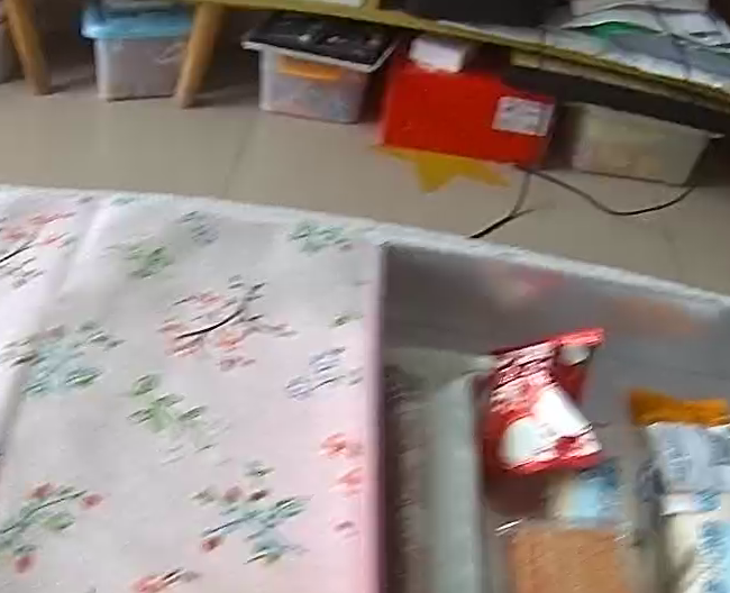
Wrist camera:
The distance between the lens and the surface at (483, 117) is 870 millimetres.
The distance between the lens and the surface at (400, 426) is 231 millimetres.
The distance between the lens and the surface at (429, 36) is 845 millimetres.
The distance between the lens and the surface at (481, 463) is 240 millimetres.
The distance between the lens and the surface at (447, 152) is 903 millimetres.
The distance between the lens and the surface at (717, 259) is 854 millimetres.
